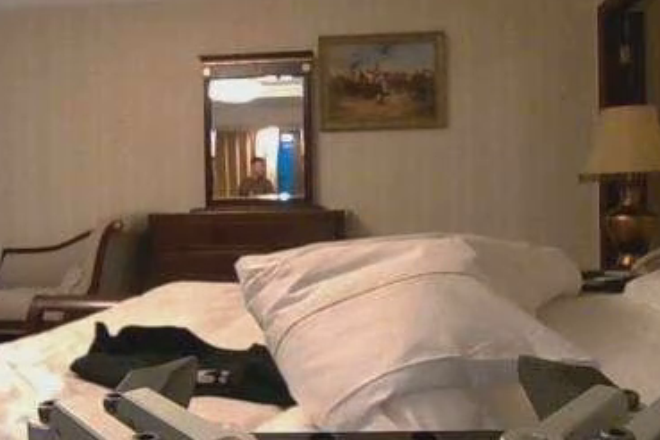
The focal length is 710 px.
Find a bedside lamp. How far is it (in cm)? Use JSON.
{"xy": [630, 147], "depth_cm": 289.8}
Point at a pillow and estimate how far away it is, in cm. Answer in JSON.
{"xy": [380, 326], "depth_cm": 99.5}
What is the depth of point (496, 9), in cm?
428.0
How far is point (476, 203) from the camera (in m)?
4.305
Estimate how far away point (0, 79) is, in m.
4.576
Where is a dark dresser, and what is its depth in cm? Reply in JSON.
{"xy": [194, 245], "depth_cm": 401.9}
